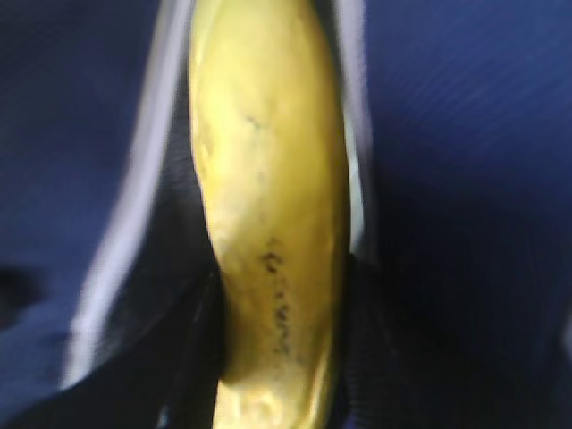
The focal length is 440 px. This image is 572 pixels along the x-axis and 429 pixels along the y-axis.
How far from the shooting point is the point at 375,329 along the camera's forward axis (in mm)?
88

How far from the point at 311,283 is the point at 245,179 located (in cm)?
2.7

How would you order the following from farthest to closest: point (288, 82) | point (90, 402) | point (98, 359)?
point (98, 359), point (288, 82), point (90, 402)

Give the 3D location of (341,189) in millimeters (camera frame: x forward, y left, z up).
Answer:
(95, -12, 2)

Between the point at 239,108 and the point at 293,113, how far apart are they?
0.011m

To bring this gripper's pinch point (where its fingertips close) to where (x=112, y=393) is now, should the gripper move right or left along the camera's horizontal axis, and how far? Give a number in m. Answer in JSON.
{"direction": "left", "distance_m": 0.024}

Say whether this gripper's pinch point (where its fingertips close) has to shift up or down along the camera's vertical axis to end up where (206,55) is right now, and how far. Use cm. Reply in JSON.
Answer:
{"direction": "up", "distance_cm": 5.4}

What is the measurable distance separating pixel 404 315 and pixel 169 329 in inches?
1.81

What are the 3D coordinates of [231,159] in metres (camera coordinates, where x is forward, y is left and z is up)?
(0.090, 0.012, 0.008)

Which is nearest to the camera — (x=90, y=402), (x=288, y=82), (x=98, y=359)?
(x=90, y=402)

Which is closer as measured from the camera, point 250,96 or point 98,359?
point 250,96

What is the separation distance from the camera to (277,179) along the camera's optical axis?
0.090 metres

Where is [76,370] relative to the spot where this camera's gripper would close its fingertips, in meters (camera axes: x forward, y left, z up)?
(0.041, 0.076, -0.038)

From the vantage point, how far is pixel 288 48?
0.084 metres

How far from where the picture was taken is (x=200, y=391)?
0.292 feet

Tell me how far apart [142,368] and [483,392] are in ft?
0.170

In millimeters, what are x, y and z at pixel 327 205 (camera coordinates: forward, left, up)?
(93, -8, -1)

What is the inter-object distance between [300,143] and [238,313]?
41mm

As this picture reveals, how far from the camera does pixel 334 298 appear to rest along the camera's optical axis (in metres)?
0.099

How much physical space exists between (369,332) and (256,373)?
2.8cm

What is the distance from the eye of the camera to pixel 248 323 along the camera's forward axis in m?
0.099

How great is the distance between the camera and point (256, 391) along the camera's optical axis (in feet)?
0.334

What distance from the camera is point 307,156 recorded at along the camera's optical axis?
89 mm

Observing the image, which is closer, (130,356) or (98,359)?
(130,356)

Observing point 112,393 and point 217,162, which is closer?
point 112,393

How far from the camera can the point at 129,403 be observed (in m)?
0.061

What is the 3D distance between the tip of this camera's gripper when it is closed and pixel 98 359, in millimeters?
86
